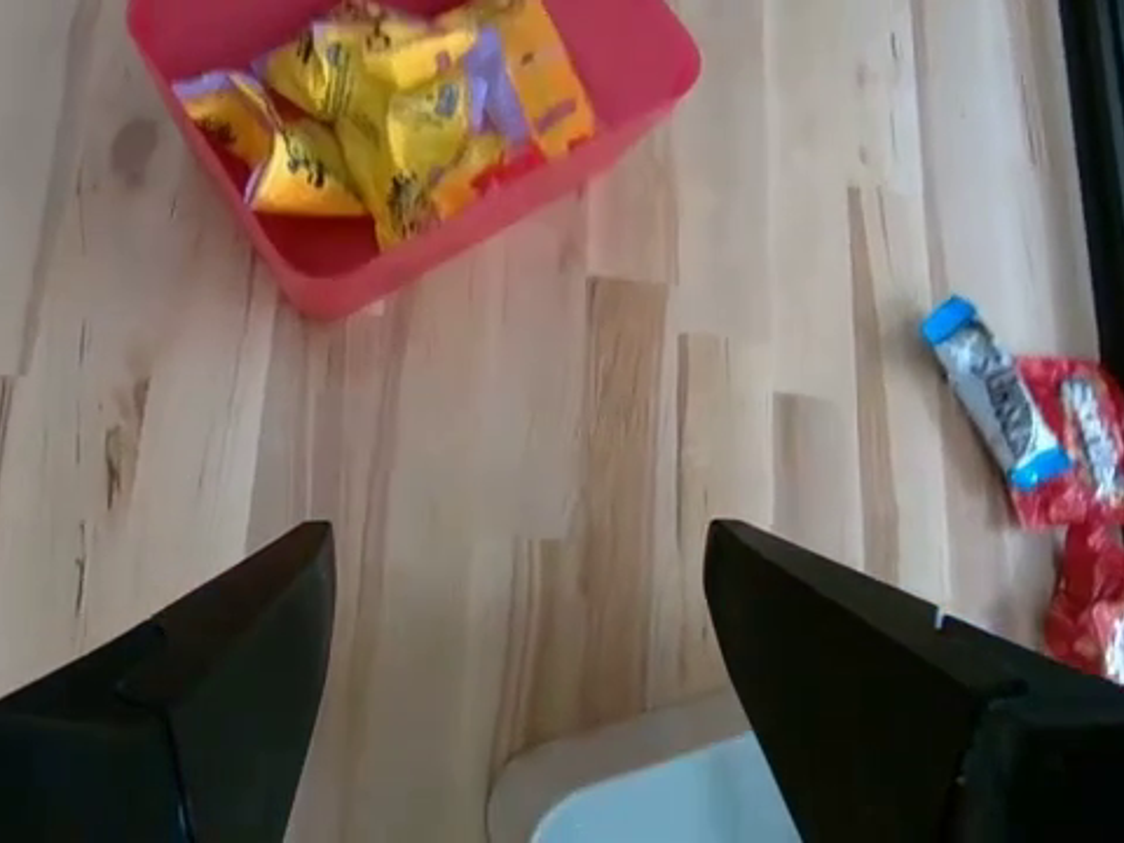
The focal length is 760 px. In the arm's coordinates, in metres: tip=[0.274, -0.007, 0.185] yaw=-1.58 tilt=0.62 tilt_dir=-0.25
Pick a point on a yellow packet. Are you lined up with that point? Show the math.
Yellow packet: at (296, 186)
Going straight down, the gripper lands at: (402, 585)
Error right in the image: about -0.047 m
Error up in the image: about 0.145 m
Image right, in the arm's axes = (cos(yaw), sin(yaw)) = (cos(-1.58), sin(-1.58)) = (-0.009, -1.000)
Image up, in the arm's axes = (-sin(yaw), cos(yaw)) = (1.000, -0.009)
Move = error right * image right + error up * image up = -0.047 * (-0.009, -1.000) + 0.145 * (1.000, -0.009) = (0.145, 0.046) m
Goal = tip + move = (0.274, -0.007) + (0.145, 0.046) = (0.419, 0.039) m
Length of the move = sqrt(0.145^2 + 0.046^2) = 0.152 m
Lined up (within 0.02 m)? 0.152 >= 0.02, so no
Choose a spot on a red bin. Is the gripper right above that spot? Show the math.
Red bin: at (197, 36)
Going straight down, the gripper lands at: (402, 585)
Error right in the image: about -0.087 m
Error up in the image: about 0.201 m
Image right, in the arm's axes = (cos(yaw), sin(yaw)) = (cos(-1.58), sin(-1.58)) = (-0.009, -1.000)
Image up, in the arm's axes = (-sin(yaw), cos(yaw)) = (1.000, -0.009)
Move = error right * image right + error up * image up = -0.087 * (-0.009, -1.000) + 0.201 * (1.000, -0.009) = (0.202, 0.085) m
Goal = tip + move = (0.274, -0.007) + (0.202, 0.085) = (0.476, 0.078) m
Length of the move = sqrt(0.202^2 + 0.085^2) = 0.219 m
Lined up (within 0.02 m)? 0.219 >= 0.02, so no
